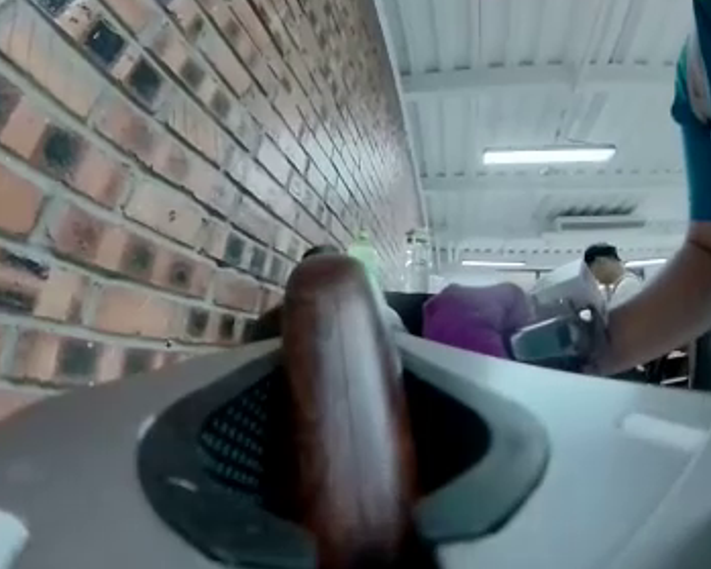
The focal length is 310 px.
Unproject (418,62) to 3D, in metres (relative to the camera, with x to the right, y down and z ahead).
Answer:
(0.526, -1.630, 1.903)

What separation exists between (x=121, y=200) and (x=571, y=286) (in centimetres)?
46.8

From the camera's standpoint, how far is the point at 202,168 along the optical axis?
0.35 meters

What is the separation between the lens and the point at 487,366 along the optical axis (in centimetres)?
9.2

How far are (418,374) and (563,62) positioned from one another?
273.0 centimetres

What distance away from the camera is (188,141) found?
0.32 meters

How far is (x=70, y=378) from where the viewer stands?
0.23 metres

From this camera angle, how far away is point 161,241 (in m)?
0.32

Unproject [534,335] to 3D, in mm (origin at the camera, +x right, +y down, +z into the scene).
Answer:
(147, 48, 250)

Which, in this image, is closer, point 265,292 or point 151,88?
point 151,88

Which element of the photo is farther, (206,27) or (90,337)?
(206,27)

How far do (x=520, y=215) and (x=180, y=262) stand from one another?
190.87 inches

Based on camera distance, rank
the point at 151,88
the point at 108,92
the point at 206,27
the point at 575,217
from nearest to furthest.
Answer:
the point at 108,92 < the point at 151,88 < the point at 206,27 < the point at 575,217

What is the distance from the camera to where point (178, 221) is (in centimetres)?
33.2

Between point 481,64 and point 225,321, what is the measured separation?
8.061 feet

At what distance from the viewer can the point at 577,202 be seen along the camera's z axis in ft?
12.18

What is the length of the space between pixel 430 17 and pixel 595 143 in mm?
2248

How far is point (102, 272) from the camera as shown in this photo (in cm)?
25.0

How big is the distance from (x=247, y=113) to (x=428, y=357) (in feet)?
1.54

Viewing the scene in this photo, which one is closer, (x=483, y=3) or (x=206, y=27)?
(x=206, y=27)

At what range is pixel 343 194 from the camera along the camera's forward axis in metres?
0.89

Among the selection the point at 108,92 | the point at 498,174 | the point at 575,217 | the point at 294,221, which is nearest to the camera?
the point at 108,92

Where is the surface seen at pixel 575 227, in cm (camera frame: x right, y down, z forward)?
(318.5, -63.8, 399.5)
